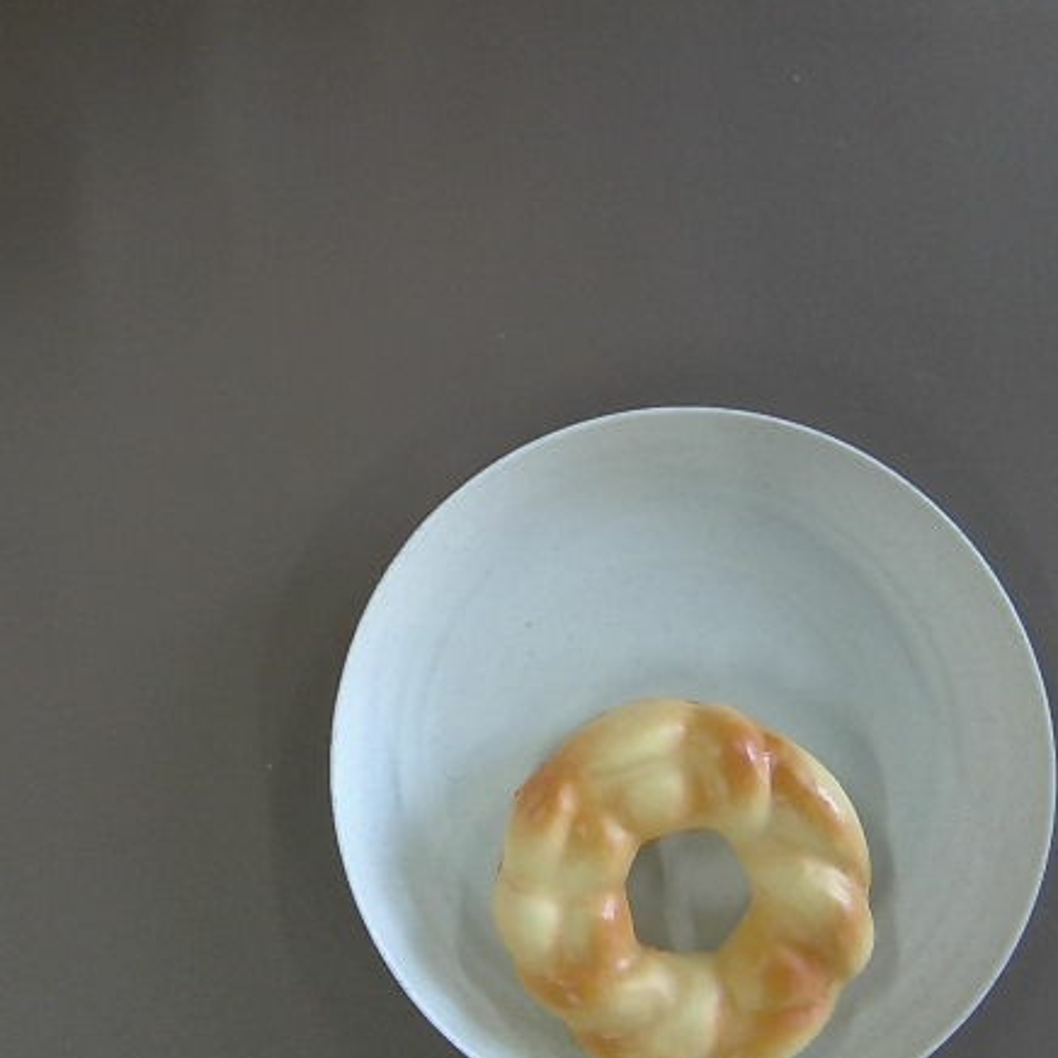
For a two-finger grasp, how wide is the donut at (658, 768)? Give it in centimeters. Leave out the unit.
10.0

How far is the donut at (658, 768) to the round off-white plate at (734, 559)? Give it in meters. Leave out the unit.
0.070

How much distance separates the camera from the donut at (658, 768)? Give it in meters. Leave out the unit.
0.312

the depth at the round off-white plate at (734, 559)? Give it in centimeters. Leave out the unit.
34.1

